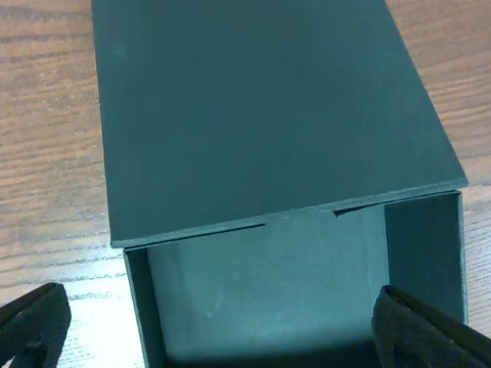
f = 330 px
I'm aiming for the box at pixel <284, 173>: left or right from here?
right
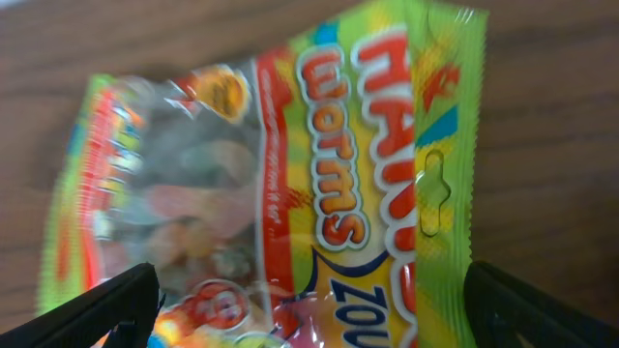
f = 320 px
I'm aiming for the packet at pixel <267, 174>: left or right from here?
left
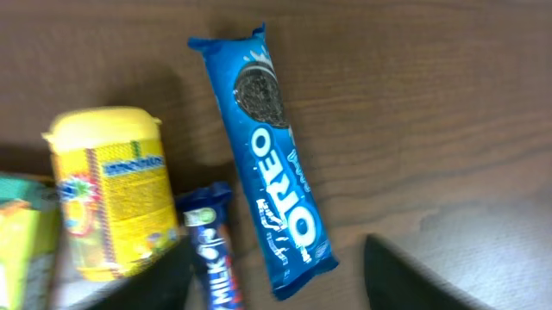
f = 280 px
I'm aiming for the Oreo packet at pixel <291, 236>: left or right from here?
right
